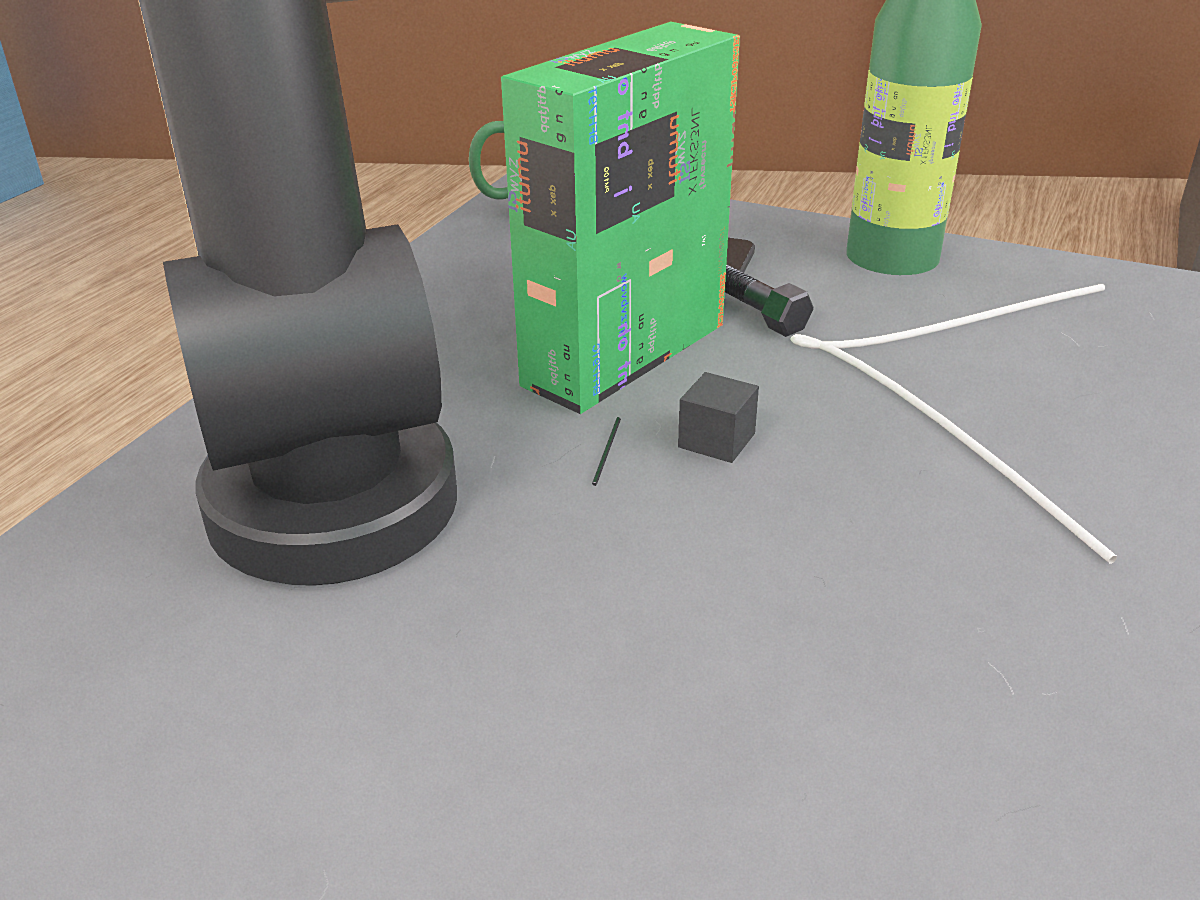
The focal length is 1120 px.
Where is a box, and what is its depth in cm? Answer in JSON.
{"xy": [619, 206], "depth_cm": 67.9}
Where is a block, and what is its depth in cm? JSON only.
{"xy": [717, 416], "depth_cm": 66.9}
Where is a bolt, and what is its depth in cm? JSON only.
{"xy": [773, 304], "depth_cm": 80.4}
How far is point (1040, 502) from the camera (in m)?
0.642
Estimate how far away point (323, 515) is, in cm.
58.7
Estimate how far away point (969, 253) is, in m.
0.927
